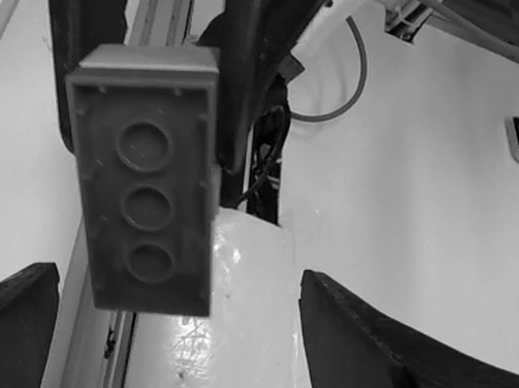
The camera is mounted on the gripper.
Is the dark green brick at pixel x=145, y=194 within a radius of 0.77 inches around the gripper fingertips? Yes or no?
no

